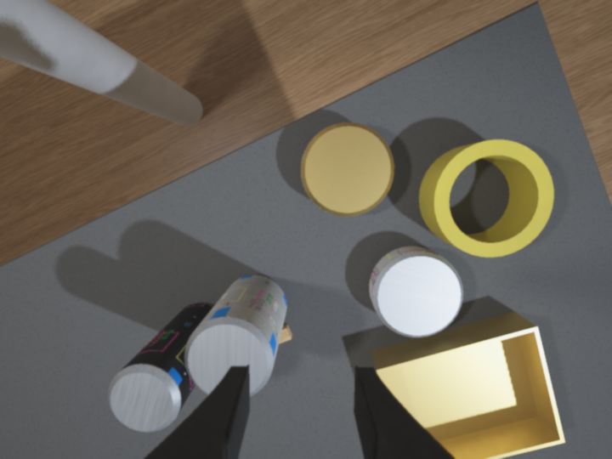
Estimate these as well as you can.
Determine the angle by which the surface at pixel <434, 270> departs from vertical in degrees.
90 degrees
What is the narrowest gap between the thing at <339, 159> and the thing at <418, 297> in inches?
2 in
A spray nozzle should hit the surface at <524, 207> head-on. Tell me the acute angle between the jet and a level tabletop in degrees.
0 degrees
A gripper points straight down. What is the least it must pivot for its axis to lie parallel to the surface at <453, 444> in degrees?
0 degrees
